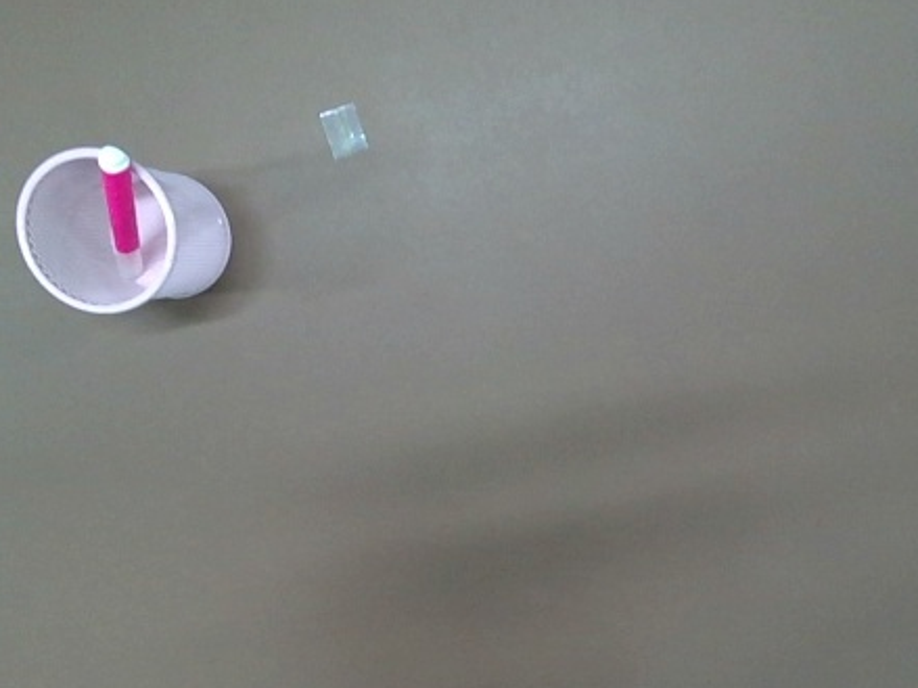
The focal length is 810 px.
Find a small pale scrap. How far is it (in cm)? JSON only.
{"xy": [341, 128], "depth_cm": 52.8}
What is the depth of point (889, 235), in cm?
53.4
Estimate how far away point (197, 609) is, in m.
0.604
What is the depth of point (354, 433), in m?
0.572
